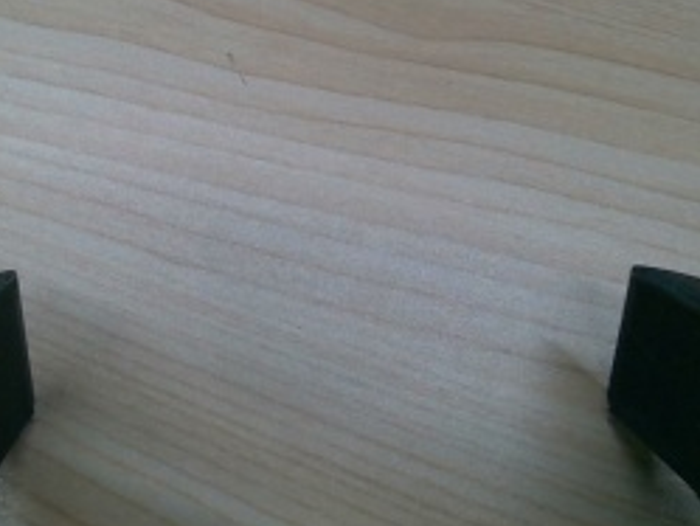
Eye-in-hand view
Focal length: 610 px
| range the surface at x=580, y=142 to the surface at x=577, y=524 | 7.1 cm |
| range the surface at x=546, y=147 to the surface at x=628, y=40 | 3.7 cm |
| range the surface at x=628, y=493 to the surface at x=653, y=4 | 10.8 cm |
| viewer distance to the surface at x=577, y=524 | 9.5 cm |
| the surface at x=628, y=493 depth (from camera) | 9.8 cm |
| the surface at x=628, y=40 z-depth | 14.0 cm |
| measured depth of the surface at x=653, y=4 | 14.7 cm |
